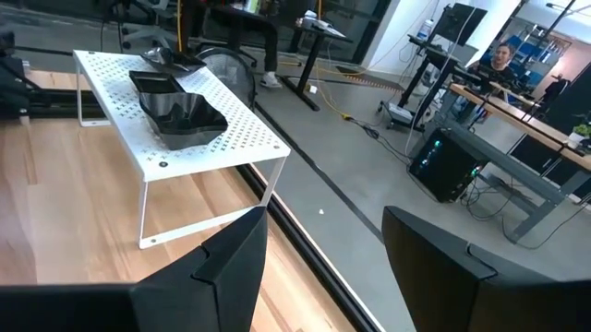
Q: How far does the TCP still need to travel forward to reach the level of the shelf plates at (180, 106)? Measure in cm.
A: 31 centimeters
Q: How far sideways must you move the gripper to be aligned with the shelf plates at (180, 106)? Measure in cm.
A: 18 centimeters to the left
